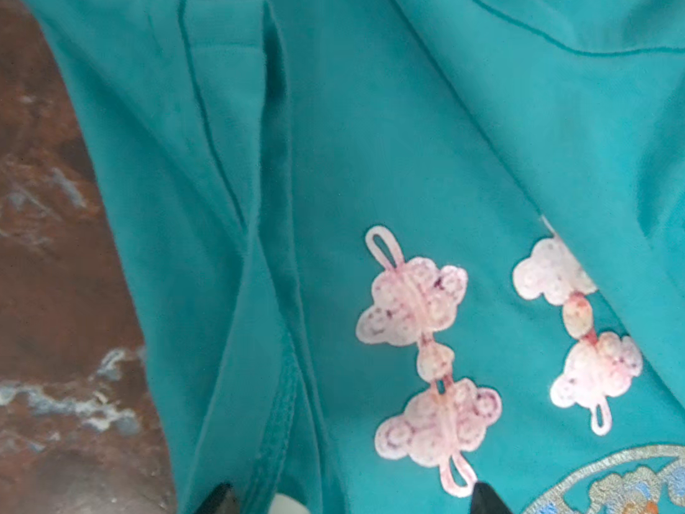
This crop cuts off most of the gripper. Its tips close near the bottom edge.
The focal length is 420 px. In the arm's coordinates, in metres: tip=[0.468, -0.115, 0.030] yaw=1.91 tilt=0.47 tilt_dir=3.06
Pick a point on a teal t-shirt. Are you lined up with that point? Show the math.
Teal t-shirt: pixel (372, 89)
Spot straight below the gripper: (336, 476)
Offset right in the image ≈ 0.010 m
Offset up in the image ≈ 0.093 m
Image right, in the arm's axes = (cos(yaw), sin(yaw)) = (cos(1.91), sin(1.91)) = (-0.333, 0.943)
Image up, in the arm's axes = (-sin(yaw), cos(yaw)) = (-0.943, -0.333)
Move = offset right × image right + offset up × image up = 0.010 × (-0.333, 0.943) + 0.093 × (-0.943, -0.333) = (-0.091, -0.022) m
Target = tip + move = (0.468, -0.115) + (-0.091, -0.022) = (0.377, -0.137) m
Distance to move = √((-0.091)² + (-0.022)²) = 0.094 m
Lined up (within 0.02 m)? 0.094 ≥ 0.02, so no
